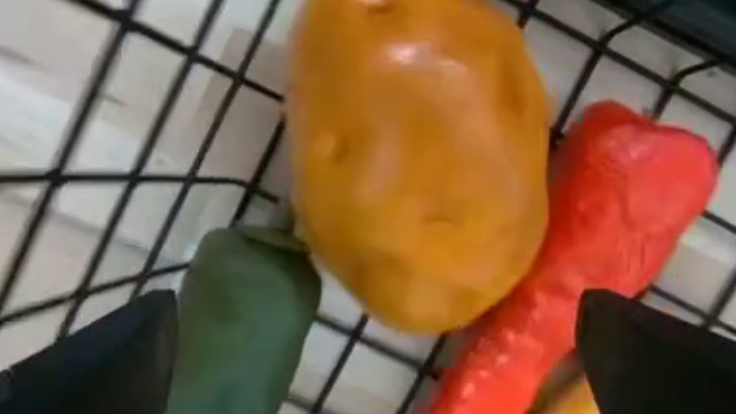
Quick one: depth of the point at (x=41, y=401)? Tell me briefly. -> Its depth is about 6.4 cm.
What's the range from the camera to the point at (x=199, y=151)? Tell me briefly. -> Estimated at 19.3 cm.
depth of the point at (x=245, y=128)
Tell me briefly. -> It's 19.3 cm away.
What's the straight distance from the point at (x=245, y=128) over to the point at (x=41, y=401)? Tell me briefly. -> Roughly 13.7 cm.
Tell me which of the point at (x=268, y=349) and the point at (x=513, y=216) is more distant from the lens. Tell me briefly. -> Probably the point at (x=268, y=349).
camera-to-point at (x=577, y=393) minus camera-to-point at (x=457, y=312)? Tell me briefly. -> Close to 3.2 cm.
